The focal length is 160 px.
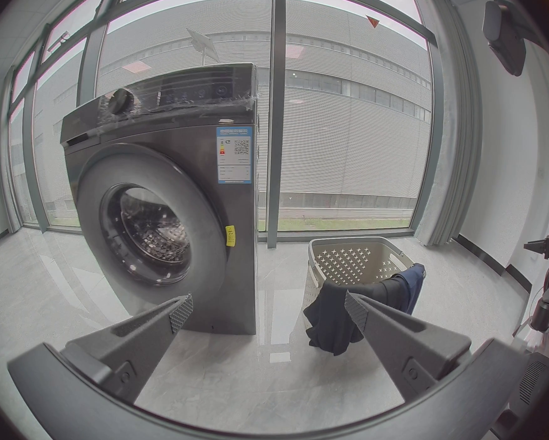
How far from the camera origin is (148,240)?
0.45 metres

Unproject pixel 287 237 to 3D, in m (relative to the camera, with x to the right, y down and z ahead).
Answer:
(0.098, 0.136, 1.236)

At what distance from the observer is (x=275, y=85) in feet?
2.40

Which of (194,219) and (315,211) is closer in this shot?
(194,219)

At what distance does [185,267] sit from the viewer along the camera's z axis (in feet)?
1.33

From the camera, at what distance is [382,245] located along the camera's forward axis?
2.086 ft

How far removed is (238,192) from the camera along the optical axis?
0.32 m

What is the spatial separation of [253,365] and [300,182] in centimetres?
107.2

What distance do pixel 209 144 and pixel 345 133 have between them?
3.565 ft

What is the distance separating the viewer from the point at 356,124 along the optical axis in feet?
3.28

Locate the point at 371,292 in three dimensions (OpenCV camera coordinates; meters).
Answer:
(0.272, 0.201, 0.398)

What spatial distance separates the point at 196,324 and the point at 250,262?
0.39 metres

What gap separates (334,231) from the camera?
133.9 centimetres

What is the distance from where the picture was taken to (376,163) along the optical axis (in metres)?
1.14

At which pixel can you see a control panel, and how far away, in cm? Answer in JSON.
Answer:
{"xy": [171, 96], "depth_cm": 22.3}

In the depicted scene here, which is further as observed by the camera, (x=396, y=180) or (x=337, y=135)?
(x=396, y=180)

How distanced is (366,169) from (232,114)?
4.002 feet
